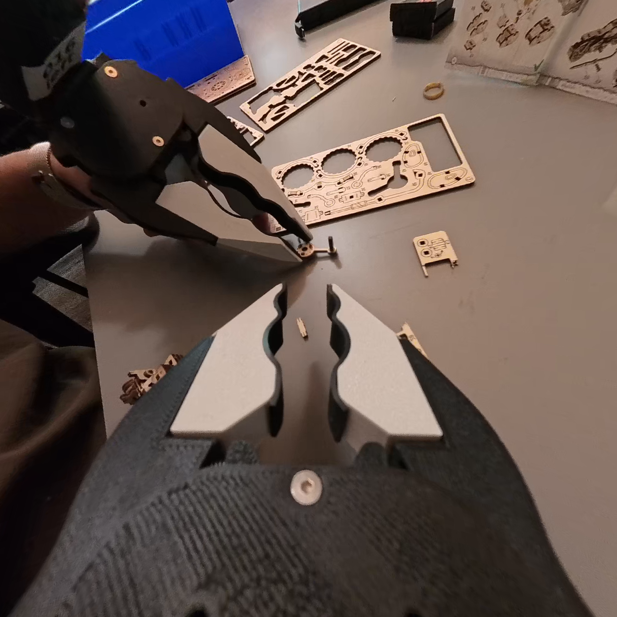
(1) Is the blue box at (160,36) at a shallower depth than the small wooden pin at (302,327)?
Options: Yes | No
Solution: No
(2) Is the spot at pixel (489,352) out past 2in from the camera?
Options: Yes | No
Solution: Yes
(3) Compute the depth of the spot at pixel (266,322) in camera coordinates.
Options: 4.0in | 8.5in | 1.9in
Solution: 4.0in
